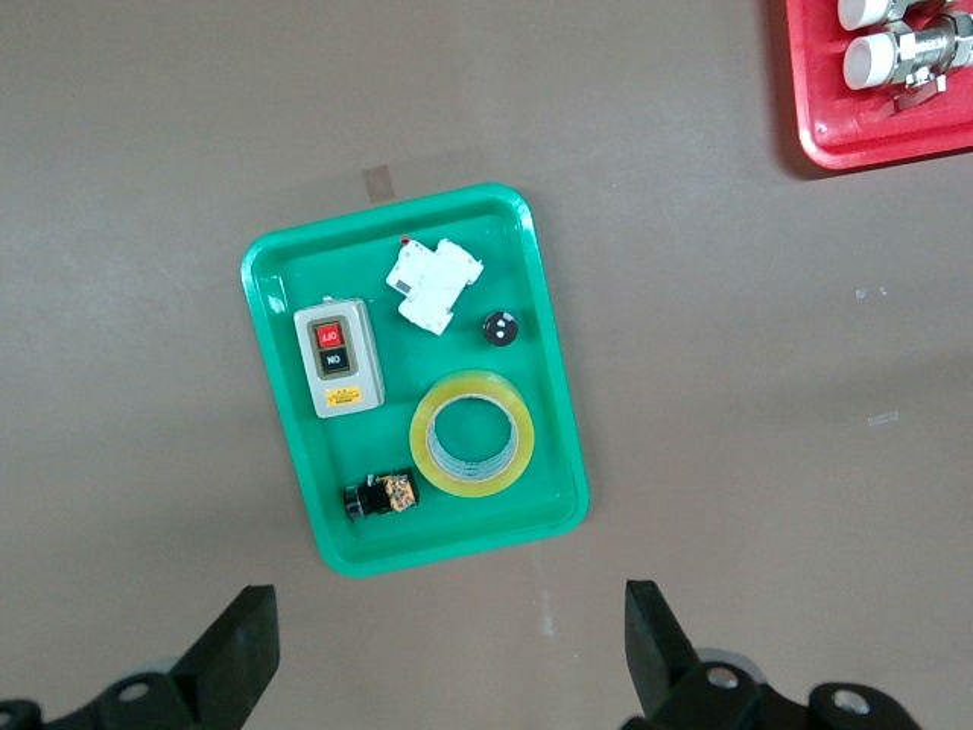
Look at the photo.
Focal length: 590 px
### Assuming grippers parked at each side edge of the image and the closer one picks things up, will the left gripper pick up the green tray near (339, 257)?
A) no
B) yes
B

### Suppose a robot drags the green tray near (339, 257) a little to the right. Relative to the image, is that toward the centre or away from the centre?
A) away from the centre
B) toward the centre
B

### Is the statement 'the white breaker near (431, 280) is to the left of the gripper, as the camera sees it' false or true?
A) false
B) true
B

